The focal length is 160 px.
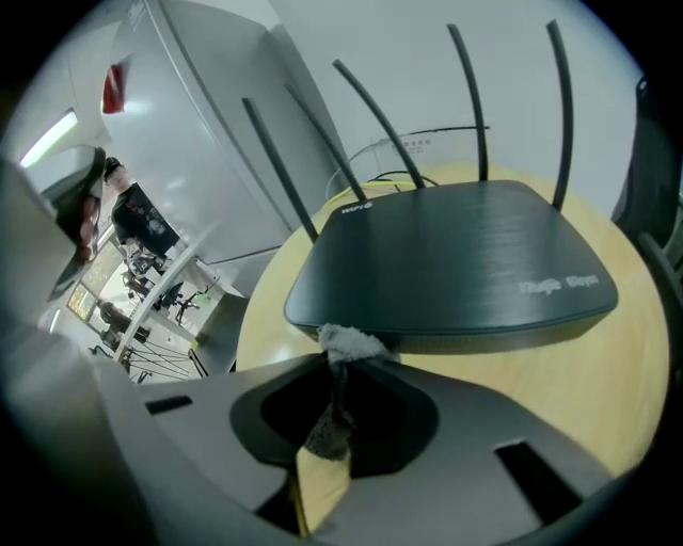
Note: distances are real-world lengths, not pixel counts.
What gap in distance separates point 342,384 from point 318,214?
331mm

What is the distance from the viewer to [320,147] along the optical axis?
582mm

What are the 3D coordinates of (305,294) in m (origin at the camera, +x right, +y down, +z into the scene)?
(-0.028, 0.019, 0.127)

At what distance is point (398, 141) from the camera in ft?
0.501

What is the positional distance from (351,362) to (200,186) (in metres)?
0.478

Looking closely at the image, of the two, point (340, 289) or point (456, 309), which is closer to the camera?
point (456, 309)

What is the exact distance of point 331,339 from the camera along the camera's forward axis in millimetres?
102

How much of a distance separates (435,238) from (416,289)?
5.1cm

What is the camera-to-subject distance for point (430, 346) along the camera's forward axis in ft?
0.278

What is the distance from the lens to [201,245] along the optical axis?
50.8 centimetres

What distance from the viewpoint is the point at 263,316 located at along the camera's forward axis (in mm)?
197

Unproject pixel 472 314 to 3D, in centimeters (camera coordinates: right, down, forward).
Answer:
(6.9, 2.2, 7.0)

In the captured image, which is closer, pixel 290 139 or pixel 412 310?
pixel 412 310

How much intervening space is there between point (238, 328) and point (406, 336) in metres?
0.744

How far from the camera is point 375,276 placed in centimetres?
11.3

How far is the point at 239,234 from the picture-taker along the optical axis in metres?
0.393

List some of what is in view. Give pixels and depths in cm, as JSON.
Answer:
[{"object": "small grey cloth", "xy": [348, 342], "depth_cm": 9.9}, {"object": "router", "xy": [459, 261], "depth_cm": 9.3}]

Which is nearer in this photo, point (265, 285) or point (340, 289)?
point (340, 289)
